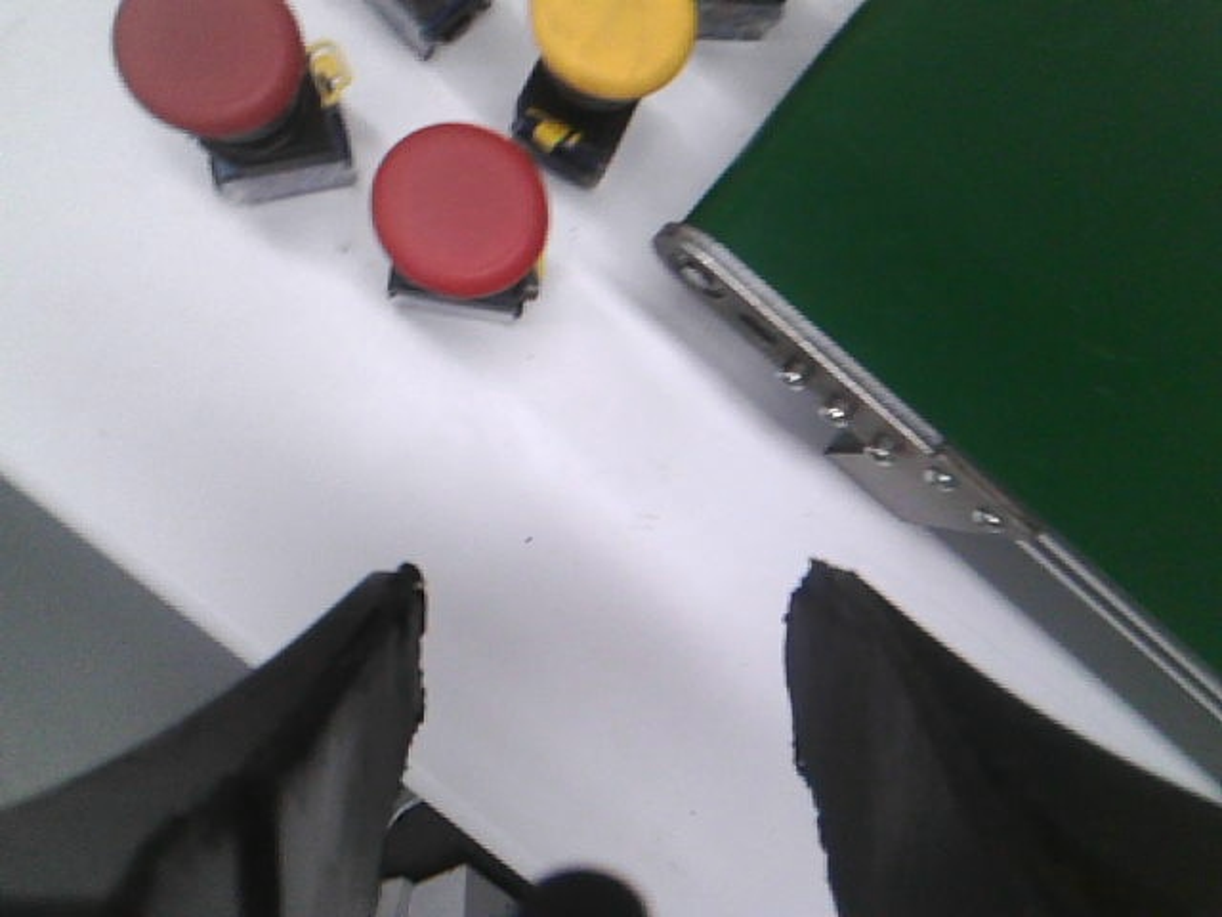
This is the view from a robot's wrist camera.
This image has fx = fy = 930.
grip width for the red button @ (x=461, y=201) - 37 mm.
